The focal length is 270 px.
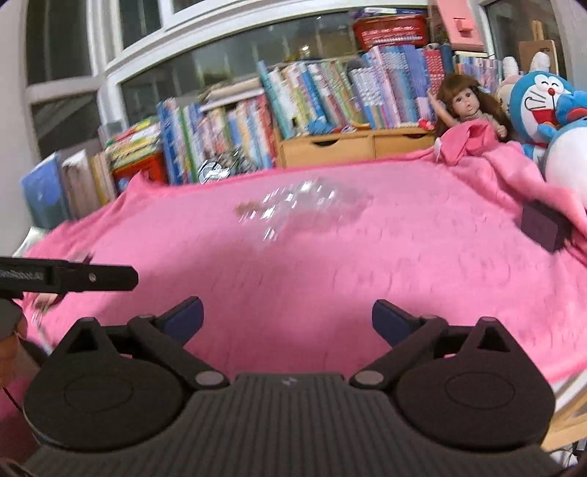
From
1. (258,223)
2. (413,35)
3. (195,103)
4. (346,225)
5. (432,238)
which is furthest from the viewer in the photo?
(195,103)

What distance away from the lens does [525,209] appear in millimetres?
241

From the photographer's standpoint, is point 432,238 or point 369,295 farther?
point 432,238

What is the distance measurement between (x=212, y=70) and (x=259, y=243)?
2.821ft

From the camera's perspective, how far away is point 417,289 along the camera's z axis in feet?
0.761

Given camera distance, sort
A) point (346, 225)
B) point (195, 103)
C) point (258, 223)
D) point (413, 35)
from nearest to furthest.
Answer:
point (346, 225) → point (258, 223) → point (413, 35) → point (195, 103)

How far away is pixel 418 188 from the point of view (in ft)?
1.451

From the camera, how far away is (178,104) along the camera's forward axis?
2.289 feet

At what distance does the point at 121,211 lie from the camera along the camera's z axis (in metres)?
0.635

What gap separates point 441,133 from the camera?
546 millimetres

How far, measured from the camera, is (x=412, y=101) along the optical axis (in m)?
0.607

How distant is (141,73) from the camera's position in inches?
33.77

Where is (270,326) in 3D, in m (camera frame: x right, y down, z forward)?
(-0.018, 0.079, 0.229)

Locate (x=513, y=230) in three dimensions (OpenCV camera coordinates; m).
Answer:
(0.285, -0.006, 0.265)

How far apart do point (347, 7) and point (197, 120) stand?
1.933 ft

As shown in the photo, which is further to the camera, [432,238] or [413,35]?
[413,35]

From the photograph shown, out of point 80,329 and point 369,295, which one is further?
point 369,295

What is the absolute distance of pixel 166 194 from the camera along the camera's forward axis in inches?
28.89

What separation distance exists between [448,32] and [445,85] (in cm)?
20.4

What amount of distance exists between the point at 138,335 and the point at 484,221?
392 millimetres

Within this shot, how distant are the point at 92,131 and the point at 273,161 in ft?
2.645

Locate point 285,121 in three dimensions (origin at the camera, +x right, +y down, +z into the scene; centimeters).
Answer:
(-1.5, -31.2, 70.6)

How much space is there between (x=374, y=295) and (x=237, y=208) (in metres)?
0.324
